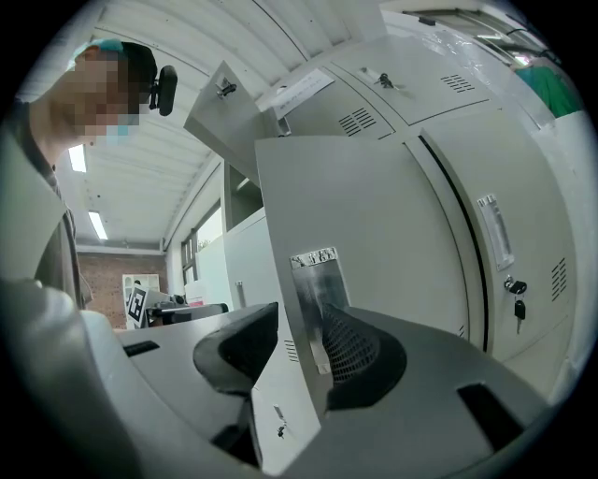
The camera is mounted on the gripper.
pixel (200, 150) vs pixel (179, 224) farther: Pixel (179, 224)
distance from pixel (344, 124) to pixel (192, 146): 6.5 feet
direct distance pixel (179, 224)–pixel (182, 233): 1.2 feet
pixel (177, 234) depth: 8.8 feet
depth of pixel (192, 146): 4.4 feet
estimated depth of pixel (298, 267): 0.4 feet
pixel (344, 124) depth estimate: 0.8 feet
